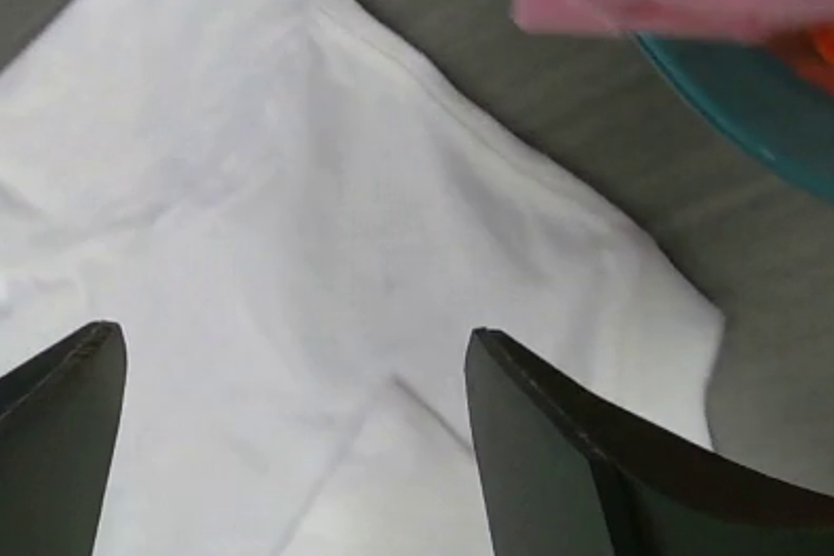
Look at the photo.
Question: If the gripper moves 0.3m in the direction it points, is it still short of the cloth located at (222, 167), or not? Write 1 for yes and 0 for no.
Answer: 0

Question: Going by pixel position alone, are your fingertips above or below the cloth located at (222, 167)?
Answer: The fingertips appear below the cloth located at (222, 167) in the photo.

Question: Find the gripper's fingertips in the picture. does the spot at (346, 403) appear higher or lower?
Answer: The spot at (346, 403) is lower in the picture.

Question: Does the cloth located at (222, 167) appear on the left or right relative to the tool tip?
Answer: The cloth located at (222, 167) is positioned to the gripper's left.

